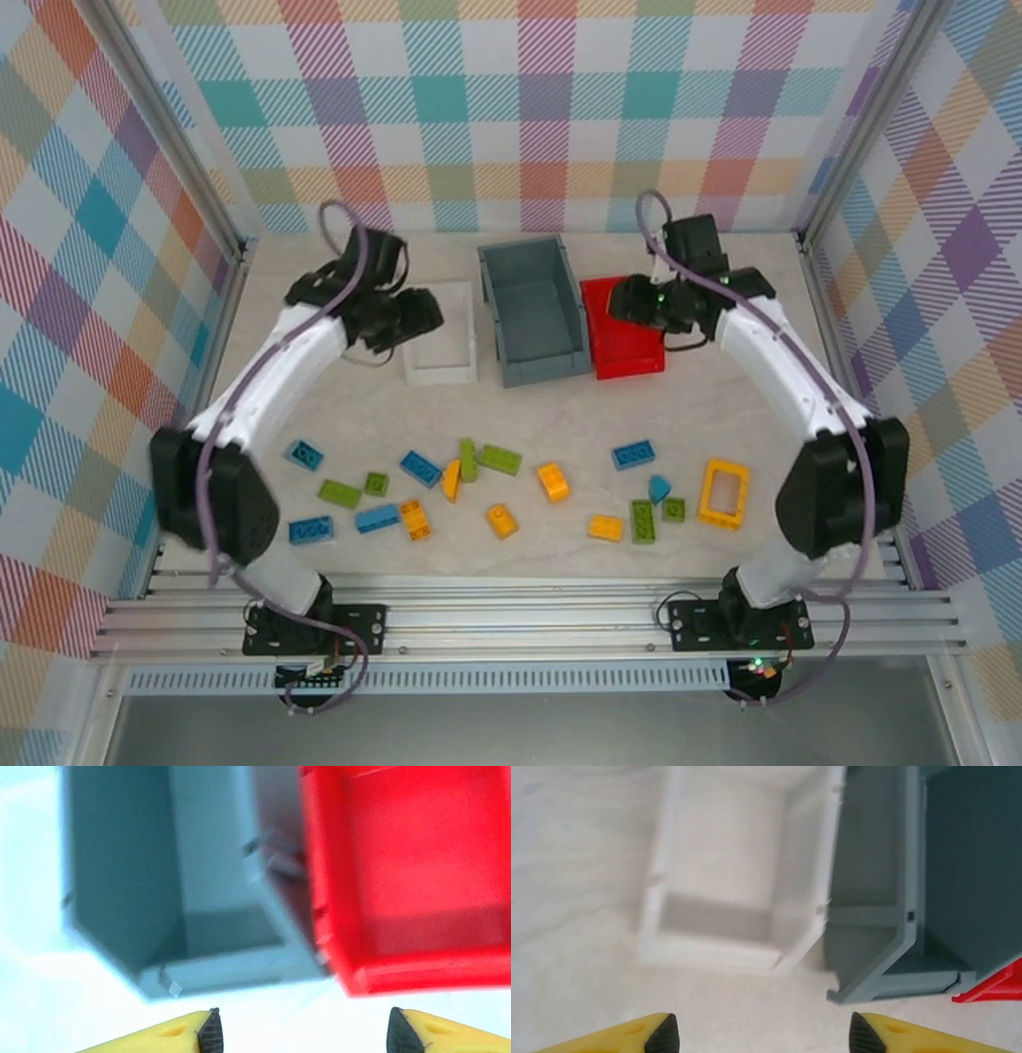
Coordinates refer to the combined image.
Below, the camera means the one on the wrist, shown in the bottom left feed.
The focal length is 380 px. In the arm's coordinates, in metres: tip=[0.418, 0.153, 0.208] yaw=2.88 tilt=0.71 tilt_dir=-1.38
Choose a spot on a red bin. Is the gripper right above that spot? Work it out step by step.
Red bin: at (427, 839)
Spot straight below the gripper: (390, 981)
Offset right in the picture ≈ 0.027 m
Offset up in the picture ≈ 0.099 m
Picture right, in the arm's axes = (cos(yaw), sin(yaw)) = (cos(2.88), sin(2.88)) = (-0.966, 0.259)
Picture up, in the arm's axes = (-sin(yaw), cos(yaw)) = (-0.259, -0.966)
Move = offset right × picture right + offset up × picture up = 0.027 × (-0.966, 0.259) + 0.099 × (-0.259, -0.966) = (-0.052, -0.089) m
Goal = tip + move = (0.418, 0.153) + (-0.052, -0.089) = (0.366, 0.064) m
Distance to move = √((-0.052)² + (-0.089)²) = 0.103 m
Lined up (within 0.02 m)? 0.103 ≥ 0.02, so no
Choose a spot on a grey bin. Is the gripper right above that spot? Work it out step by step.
Grey bin: at (216, 829)
Spot straight below the gripper: (390, 981)
Offset right in the picture ≈ -0.155 m
Offset up in the picture ≈ 0.131 m
Picture right, in the arm's axes = (cos(yaw), sin(yaw)) = (cos(2.88), sin(2.88)) = (-0.966, 0.259)
Picture up, in the arm's axes = (-sin(yaw), cos(yaw)) = (-0.259, -0.966)
Move = offset right × picture right + offset up × picture up = -0.155 × (-0.966, 0.259) + 0.131 × (-0.259, -0.966) = (0.116, -0.167) m
Goal = tip + move = (0.418, 0.153) + (0.116, -0.167) = (0.534, -0.014) m
Distance to move = √(0.116² + (-0.167)²) = 0.203 m
Lined up (within 0.02 m)? 0.203 ≥ 0.02, so no
